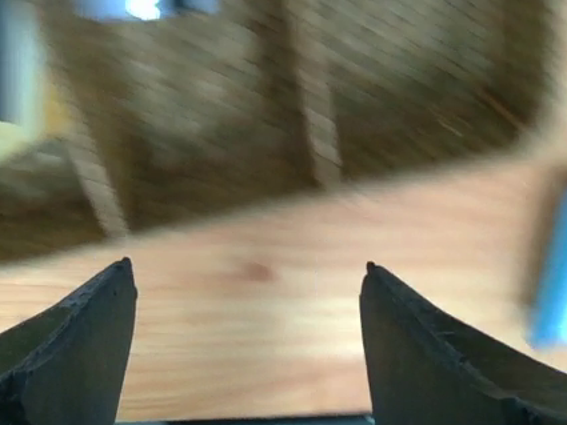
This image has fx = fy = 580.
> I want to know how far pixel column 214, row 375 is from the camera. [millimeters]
approximately 349 millimeters
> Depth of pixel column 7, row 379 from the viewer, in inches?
approximately 2.9 inches
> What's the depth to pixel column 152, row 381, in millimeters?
approximately 347 millimeters
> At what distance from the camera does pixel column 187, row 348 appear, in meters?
approximately 0.336 meters
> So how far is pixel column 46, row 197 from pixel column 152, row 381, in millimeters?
approximately 137 millimeters
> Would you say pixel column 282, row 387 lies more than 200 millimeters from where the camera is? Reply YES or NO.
YES
